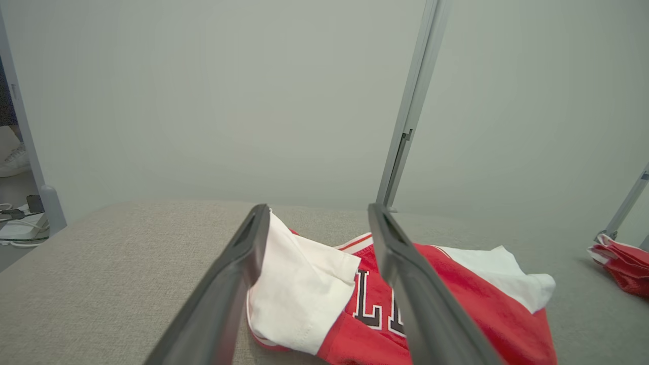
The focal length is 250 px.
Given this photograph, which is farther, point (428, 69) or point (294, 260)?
point (428, 69)

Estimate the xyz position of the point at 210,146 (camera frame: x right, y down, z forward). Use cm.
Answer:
(-29.9, -12.7, 65.4)

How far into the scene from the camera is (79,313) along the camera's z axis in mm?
215

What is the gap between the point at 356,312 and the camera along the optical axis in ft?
0.732

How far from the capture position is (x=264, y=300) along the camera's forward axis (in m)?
0.195

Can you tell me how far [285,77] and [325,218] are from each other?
0.387m

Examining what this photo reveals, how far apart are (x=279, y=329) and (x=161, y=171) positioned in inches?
25.73

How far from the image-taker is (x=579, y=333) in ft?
0.866

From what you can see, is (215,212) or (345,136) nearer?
(215,212)

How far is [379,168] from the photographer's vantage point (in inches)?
29.81

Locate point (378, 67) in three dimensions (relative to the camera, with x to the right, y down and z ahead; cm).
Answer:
(14.0, -32.7, 63.7)

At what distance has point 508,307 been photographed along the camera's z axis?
0.709 feet

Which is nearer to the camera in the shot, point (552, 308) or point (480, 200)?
point (552, 308)

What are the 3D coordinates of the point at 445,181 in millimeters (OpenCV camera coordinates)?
(396, -43, 810)

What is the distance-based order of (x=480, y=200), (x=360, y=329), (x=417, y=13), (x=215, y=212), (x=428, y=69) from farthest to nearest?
(x=480, y=200), (x=428, y=69), (x=417, y=13), (x=215, y=212), (x=360, y=329)

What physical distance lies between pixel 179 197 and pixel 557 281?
836 millimetres

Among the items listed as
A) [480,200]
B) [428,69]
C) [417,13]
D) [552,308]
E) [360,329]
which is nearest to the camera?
[360,329]

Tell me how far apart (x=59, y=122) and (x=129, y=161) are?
0.175m

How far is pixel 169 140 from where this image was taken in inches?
24.86

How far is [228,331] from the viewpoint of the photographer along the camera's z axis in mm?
61

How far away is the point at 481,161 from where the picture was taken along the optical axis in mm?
790

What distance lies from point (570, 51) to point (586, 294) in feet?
2.370

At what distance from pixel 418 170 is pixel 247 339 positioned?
0.709 m
